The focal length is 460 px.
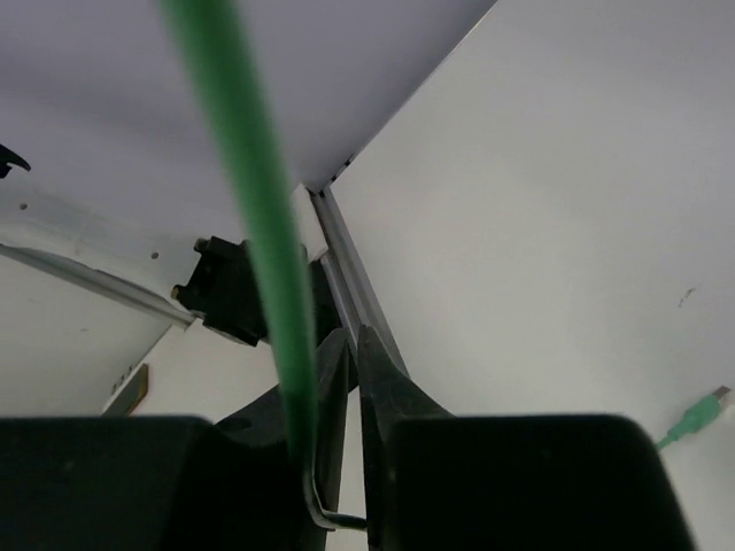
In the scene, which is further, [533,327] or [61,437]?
[533,327]

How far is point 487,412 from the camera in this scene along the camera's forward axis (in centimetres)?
31.1

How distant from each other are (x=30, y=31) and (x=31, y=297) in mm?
411

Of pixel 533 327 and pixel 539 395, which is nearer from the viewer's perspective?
pixel 539 395

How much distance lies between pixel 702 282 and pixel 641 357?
2.10 inches

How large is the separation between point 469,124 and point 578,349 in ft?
0.921

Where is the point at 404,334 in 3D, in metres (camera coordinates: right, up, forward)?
(0.031, -0.049, 0.402)

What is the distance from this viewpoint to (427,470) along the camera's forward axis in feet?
0.102

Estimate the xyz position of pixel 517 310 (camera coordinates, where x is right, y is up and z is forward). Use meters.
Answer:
(0.108, -0.023, 0.331)

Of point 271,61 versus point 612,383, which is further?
point 271,61

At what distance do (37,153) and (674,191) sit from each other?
69.2 centimetres

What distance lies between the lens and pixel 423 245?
0.440m

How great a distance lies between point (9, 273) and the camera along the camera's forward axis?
0.686m

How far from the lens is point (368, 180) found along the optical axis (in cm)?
57.3

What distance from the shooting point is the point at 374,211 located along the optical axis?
529mm

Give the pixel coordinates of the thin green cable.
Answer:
(247, 172)

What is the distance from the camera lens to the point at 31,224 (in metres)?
0.372

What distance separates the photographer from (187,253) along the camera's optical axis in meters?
0.397
